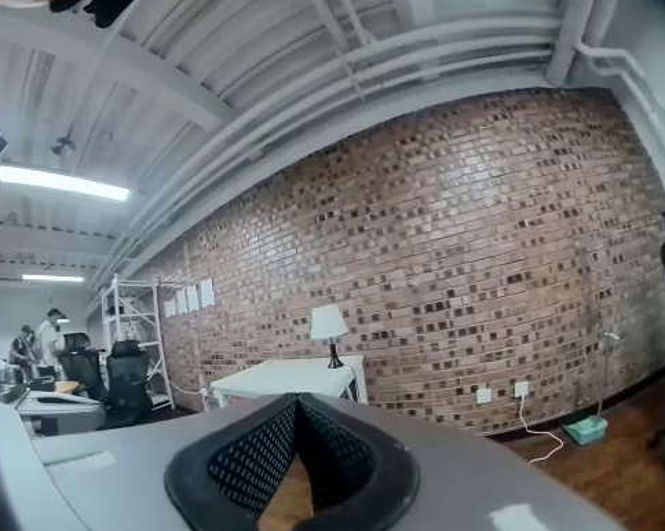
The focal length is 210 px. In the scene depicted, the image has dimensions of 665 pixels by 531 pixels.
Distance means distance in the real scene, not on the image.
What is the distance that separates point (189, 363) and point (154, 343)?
2.564 feet

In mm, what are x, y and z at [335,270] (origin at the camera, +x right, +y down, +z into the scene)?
(21, 34, 1505)

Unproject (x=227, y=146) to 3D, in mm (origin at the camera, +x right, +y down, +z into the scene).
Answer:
(-906, -1119, 1635)

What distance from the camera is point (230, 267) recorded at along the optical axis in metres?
1.877

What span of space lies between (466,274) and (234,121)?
1925 mm

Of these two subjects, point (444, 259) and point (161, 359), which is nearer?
point (444, 259)

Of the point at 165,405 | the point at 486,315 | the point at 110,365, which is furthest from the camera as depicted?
the point at 165,405

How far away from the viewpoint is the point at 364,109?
1577 millimetres

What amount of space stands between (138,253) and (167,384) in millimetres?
2448

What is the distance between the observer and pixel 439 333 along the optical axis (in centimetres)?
121.5

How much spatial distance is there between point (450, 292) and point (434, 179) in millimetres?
743

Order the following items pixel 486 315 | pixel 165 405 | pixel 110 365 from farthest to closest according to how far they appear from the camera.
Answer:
pixel 165 405 > pixel 110 365 > pixel 486 315

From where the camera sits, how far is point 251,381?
3.446 ft

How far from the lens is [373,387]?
1292 millimetres

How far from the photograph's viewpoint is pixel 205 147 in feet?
4.748

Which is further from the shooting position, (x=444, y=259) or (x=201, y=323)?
(x=201, y=323)

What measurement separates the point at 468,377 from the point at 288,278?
4.763 ft

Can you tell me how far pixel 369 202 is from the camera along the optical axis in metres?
1.479

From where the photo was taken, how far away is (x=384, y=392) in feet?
4.143

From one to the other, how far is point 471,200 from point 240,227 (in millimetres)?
1897

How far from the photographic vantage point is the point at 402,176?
4.647 ft

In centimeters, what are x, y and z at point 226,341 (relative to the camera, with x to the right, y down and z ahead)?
(-104.6, 75.7, 179.7)

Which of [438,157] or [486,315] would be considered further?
[438,157]
